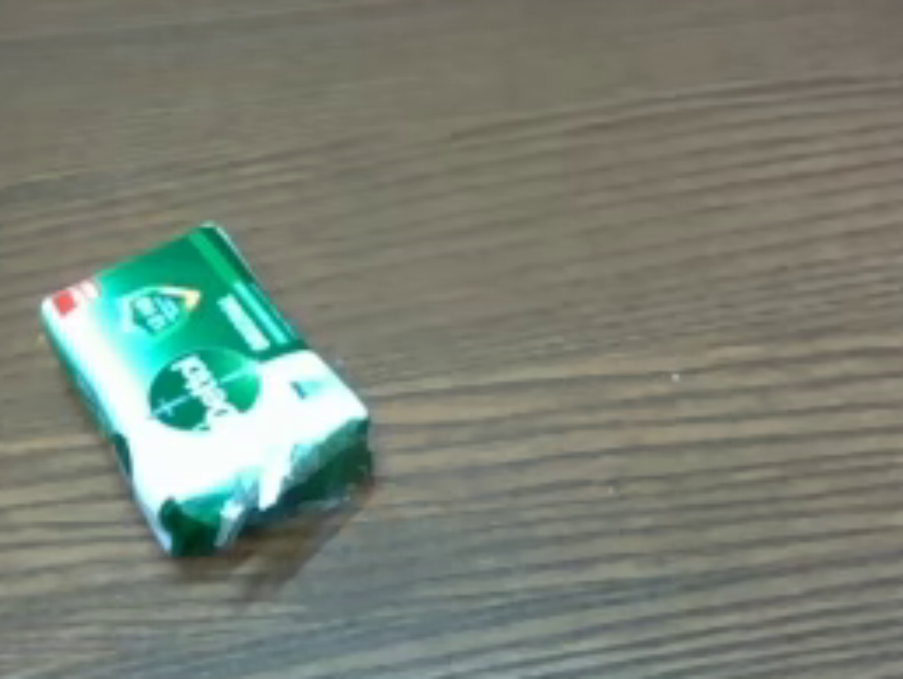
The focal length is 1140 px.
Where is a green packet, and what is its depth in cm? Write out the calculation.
Location: (236, 421)
Edge pixels: (113, 442), (304, 339)
Apparent span = √((304 − 113)² + (442 − 339)²) = 217 px
Physical span ≈ 5.3 cm
Depth = focal length × physical span / apparent span = 1140 × 5.3 / 217 = 27.8 cm
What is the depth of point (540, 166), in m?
0.365
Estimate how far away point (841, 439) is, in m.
0.284
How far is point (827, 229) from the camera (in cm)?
33.5
